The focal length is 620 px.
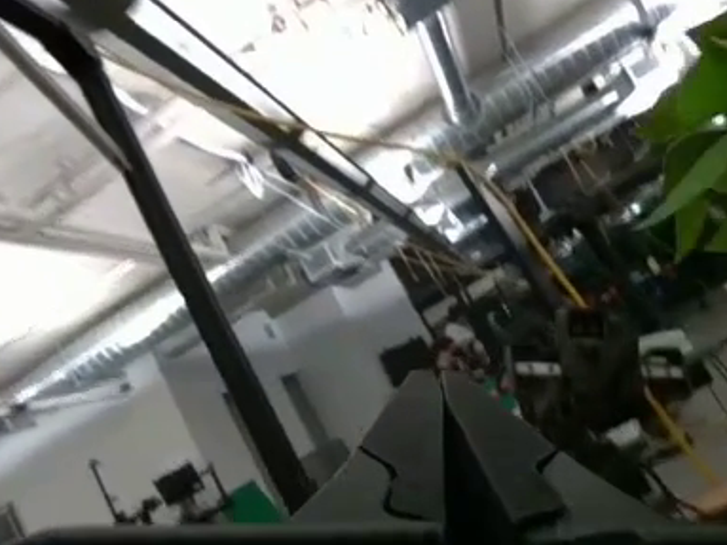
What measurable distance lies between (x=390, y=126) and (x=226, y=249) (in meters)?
1.682

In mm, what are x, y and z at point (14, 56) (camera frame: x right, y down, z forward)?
(-448, -278, 805)

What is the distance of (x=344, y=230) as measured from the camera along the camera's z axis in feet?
18.261

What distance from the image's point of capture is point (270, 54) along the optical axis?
10.980 ft

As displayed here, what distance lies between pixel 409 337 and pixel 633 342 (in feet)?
16.088

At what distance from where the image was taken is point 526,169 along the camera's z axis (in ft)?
17.477

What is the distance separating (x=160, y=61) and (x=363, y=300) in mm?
3842

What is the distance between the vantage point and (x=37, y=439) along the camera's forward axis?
16.928 feet

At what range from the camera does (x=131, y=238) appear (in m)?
4.282

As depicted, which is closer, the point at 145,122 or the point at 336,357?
the point at 145,122

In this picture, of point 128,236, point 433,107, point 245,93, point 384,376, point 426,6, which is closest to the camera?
point 245,93

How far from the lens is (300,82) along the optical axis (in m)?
3.709

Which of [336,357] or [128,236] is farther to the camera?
[336,357]

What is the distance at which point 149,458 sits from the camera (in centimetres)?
521.3

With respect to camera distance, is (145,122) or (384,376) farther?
(384,376)

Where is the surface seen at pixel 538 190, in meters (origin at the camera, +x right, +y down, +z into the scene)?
(1.527, -0.709, 5.289)

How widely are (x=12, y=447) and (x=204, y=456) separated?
5.128 ft

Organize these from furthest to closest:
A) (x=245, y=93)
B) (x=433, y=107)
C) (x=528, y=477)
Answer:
(x=433, y=107) → (x=245, y=93) → (x=528, y=477)

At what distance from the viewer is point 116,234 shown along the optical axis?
4150mm

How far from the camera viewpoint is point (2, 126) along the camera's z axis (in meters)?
2.942

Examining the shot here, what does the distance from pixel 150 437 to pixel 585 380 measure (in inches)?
207.94

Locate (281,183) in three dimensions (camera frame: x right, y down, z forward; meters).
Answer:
(-0.644, -0.707, 4.923)

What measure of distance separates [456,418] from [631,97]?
580.3 centimetres
